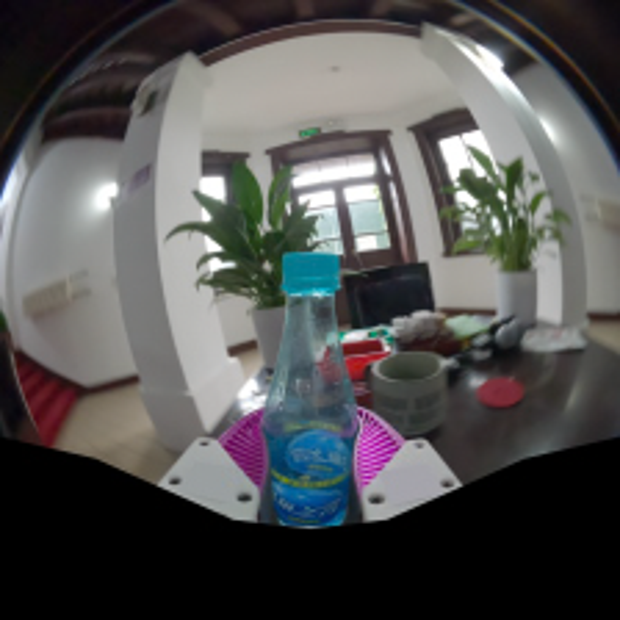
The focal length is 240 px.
Of the two, the surface at (494, 283) and the surface at (267, 145), which one is farther back?
Options: the surface at (494, 283) | the surface at (267, 145)
Answer: the surface at (267, 145)
Camera-to-surface at (372, 120) range?
Options: 5.29 metres | 3.20 metres
Answer: 3.20 metres
depth of the surface at (316, 311)
Options: 0.45 metres | 0.21 metres | 0.10 metres
Answer: 0.10 metres
